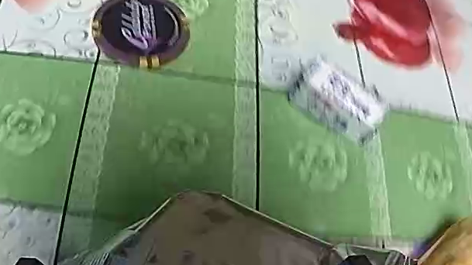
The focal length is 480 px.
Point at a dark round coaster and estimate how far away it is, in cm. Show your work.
Location: (139, 29)
Edge pixels: (92, 19), (188, 39)
Span in the image = sqrt((188 - 92)^2 + (39 - 19)^2) = 98 px
True span ≈ 3.8 cm
Depth = focal length * true span / span in the image = 480 * 3.8 / 98 = 18.6 cm
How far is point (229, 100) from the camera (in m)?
0.172
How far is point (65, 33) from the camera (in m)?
0.176
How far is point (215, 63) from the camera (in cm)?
18.0
